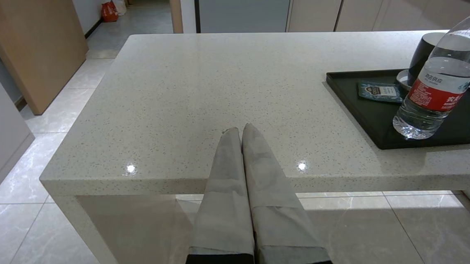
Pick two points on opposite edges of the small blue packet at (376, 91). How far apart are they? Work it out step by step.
True span: about 8.0 cm
Opposite edges: (358, 90), (399, 93)
Span in pixels = sqrt((399 - 358)^2 + (93 - 90)^2) = 41 px
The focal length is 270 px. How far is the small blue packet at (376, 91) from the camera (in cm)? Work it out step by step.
Depth = focal length * true span / span in pixels = 270 * 8.0 / 41 = 52.7 cm
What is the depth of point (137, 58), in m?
0.698
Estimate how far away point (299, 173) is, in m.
0.405
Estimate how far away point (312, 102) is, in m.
0.546
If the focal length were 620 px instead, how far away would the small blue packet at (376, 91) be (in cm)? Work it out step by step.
Depth = focal length * true span / span in pixels = 620 * 8.0 / 41 = 121.0 cm
